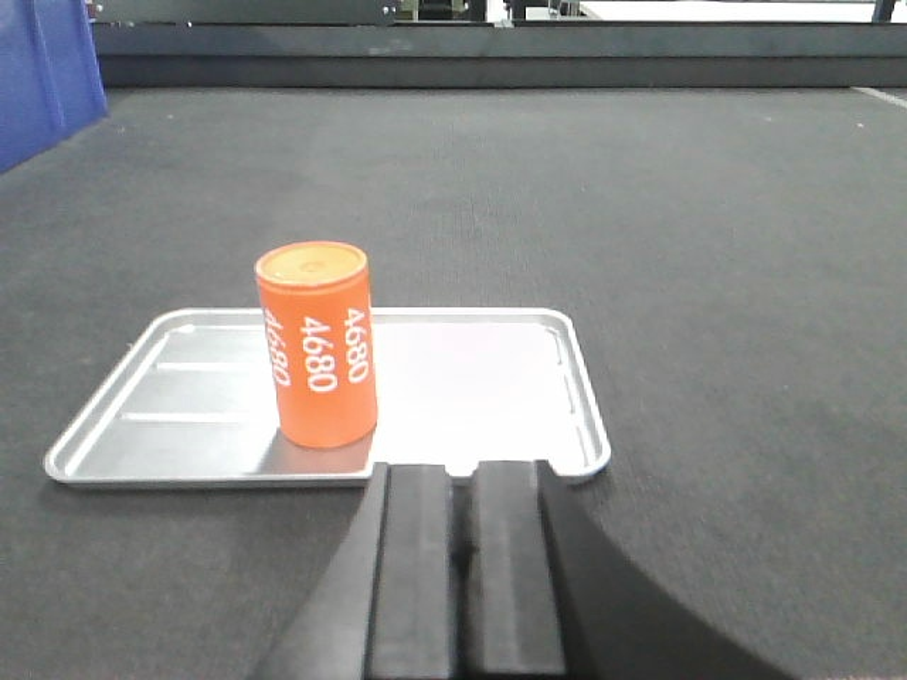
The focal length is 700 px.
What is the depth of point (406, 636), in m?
0.076
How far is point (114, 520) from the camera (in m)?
0.278
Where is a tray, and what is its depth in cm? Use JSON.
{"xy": [476, 383], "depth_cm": 35.8}
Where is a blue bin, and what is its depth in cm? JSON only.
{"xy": [51, 92], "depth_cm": 72.3}
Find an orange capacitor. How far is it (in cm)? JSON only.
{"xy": [313, 282], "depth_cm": 27.8}
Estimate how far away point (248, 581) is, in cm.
25.2
